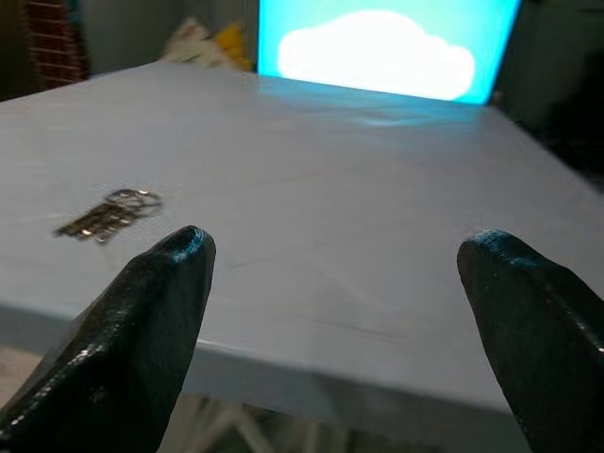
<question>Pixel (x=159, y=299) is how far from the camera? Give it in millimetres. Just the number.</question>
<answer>67</answer>
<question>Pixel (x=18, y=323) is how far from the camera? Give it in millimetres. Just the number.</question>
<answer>213</answer>
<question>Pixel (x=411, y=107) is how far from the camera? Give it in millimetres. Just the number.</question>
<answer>768</answer>
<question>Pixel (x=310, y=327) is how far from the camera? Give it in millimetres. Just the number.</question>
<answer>210</answer>
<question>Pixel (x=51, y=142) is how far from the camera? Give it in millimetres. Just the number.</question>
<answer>410</answer>
